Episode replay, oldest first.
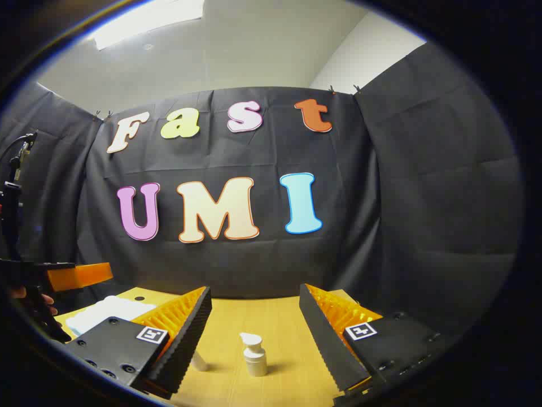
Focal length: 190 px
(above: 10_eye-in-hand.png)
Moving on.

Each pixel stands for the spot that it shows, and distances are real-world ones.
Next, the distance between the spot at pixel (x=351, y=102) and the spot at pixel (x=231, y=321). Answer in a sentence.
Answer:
They're about 152.7 centimetres apart.
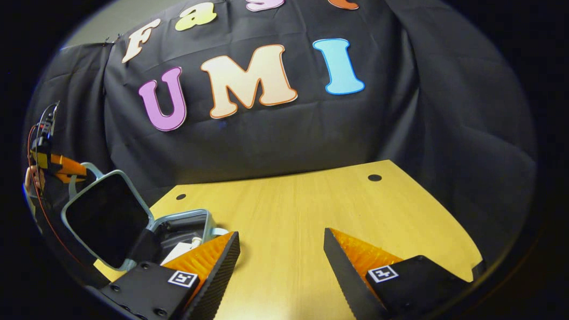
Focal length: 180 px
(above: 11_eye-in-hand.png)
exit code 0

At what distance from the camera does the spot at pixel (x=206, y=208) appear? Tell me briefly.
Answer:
61.0 centimetres, roughly.
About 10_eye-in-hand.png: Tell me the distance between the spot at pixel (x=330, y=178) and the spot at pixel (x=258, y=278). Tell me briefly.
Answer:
64.6 centimetres or so.
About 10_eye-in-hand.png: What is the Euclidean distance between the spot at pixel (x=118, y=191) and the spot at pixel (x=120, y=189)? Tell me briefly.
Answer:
Looks like 2.4 centimetres.
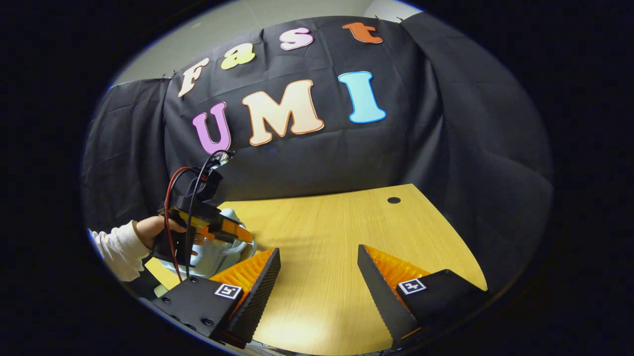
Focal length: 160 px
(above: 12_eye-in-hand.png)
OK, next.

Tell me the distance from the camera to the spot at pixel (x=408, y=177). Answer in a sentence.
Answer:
That's 76.1 centimetres.
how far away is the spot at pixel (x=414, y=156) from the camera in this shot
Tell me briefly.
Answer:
71.6 centimetres from the camera.
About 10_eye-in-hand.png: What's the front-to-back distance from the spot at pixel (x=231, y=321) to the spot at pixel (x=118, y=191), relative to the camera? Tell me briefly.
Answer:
17.3 centimetres.
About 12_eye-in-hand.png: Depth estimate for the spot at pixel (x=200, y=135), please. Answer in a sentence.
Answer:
That's 72.7 centimetres.
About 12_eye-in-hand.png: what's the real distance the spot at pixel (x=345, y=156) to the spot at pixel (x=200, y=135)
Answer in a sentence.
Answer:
My estimate is 86.1 centimetres.
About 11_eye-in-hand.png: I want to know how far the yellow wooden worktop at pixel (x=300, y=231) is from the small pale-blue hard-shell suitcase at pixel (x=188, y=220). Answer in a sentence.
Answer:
It comes to 34.9 centimetres.
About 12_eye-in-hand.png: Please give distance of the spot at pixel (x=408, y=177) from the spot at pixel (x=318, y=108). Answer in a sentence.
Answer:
That's roughly 61.5 centimetres.
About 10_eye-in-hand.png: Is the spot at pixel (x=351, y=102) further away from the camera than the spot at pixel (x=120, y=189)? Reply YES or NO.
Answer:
YES
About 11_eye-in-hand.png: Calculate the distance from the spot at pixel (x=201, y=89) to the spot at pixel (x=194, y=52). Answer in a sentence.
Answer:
I get 23.0 centimetres.
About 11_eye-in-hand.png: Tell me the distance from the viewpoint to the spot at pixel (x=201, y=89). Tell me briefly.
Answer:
About 63.2 centimetres from the camera.
